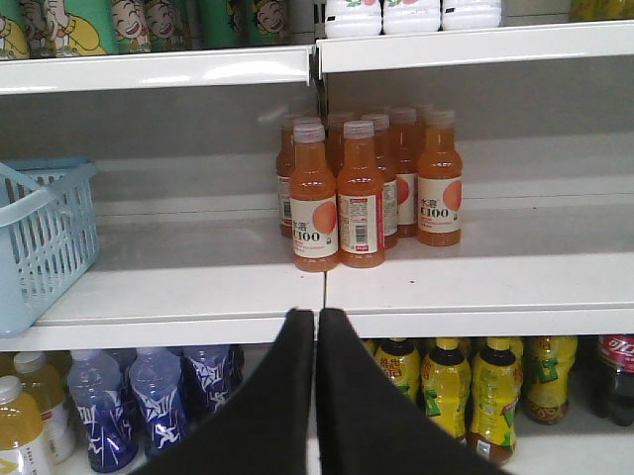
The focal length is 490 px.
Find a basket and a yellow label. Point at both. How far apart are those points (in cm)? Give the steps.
Basket: pixel (50, 246), depth ~ 60.8 cm
Yellow label: pixel (446, 383), depth ~ 66.8 cm
Gap across the image ~ 53.7 cm
Depth gap = 66.8 - 60.8 = 6.0 cm
Distance = sqrt(gap across the image**2 + depth gap**2) = sqrt(53.7**2 + 6.0**2) = 54.0 cm
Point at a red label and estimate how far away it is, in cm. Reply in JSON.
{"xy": [615, 346], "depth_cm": 73.0}
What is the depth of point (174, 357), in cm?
71.6
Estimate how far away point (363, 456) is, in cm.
6.1
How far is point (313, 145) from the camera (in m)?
0.625
